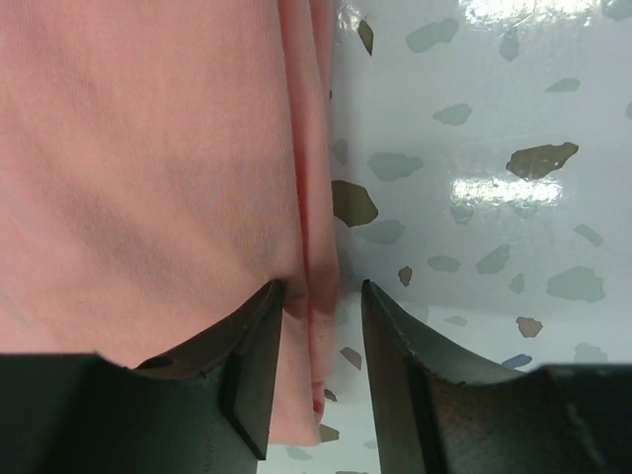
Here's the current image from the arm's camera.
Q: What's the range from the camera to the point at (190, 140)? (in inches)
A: I'd estimate 4.6 inches.
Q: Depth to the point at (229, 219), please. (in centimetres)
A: I'd estimate 12.8 centimetres.
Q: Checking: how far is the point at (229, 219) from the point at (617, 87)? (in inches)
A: The distance is about 4.7 inches.
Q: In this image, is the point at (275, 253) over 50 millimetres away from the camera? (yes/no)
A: yes
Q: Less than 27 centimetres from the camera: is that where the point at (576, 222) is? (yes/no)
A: yes
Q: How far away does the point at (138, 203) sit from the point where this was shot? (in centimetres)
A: Looks like 12.9 centimetres.
